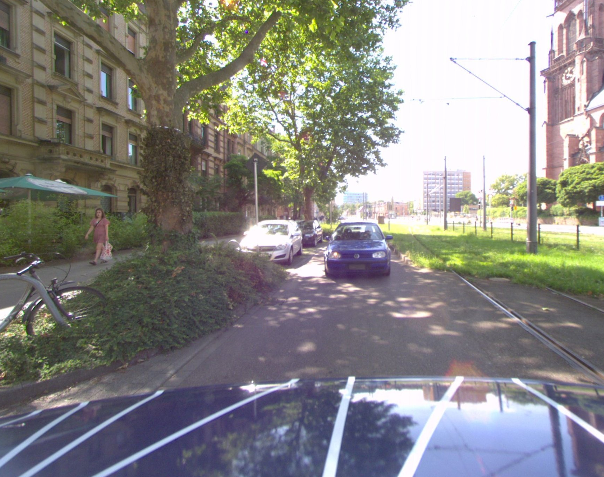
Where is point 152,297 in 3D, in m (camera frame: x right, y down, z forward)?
(-2.01, 0.81, 4.91)

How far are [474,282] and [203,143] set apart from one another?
107 ft

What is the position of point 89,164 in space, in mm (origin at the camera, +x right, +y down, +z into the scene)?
(-11199, -4090, 19154)

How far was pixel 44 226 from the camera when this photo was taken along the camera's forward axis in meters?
11.2

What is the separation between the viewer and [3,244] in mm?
9777

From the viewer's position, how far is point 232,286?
5.85 metres

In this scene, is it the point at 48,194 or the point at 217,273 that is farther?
the point at 48,194

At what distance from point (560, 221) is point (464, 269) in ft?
152

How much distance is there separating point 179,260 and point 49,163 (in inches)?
588

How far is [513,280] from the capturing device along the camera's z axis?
6958 mm

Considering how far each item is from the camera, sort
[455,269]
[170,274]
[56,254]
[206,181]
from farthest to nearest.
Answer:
1. [206,181]
2. [56,254]
3. [455,269]
4. [170,274]

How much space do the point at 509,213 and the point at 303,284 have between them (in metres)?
62.1

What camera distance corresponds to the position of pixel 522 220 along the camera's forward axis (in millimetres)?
51221

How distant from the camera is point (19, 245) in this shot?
10.5m

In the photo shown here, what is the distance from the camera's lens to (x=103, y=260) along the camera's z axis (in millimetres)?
11295

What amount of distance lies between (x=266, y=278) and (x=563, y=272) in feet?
23.1

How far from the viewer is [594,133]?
144 ft

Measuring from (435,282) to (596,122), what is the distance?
220ft

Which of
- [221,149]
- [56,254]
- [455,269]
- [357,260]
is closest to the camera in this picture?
[357,260]

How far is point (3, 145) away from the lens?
631 inches

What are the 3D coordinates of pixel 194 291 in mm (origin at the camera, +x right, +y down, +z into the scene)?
(-1556, 795, 5234)

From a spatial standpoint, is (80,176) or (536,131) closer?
(536,131)

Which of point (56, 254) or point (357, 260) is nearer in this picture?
point (357, 260)
